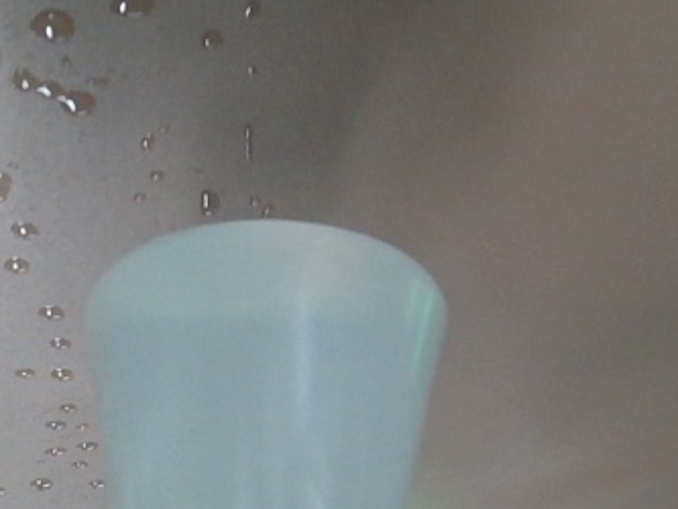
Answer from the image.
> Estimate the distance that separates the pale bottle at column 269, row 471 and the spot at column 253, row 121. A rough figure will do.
The vector from the pale bottle at column 269, row 471 to the spot at column 253, row 121 has a length of 7 inches.
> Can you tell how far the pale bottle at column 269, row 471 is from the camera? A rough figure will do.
The range from the camera to the pale bottle at column 269, row 471 is 5 inches.
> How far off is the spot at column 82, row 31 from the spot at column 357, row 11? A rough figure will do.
The direct distance between the spot at column 357, row 11 and the spot at column 82, row 31 works out to 3 inches.
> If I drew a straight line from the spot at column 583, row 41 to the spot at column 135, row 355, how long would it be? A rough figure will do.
Taking depth into account, the spot at column 583, row 41 and the spot at column 135, row 355 are 9 inches apart.
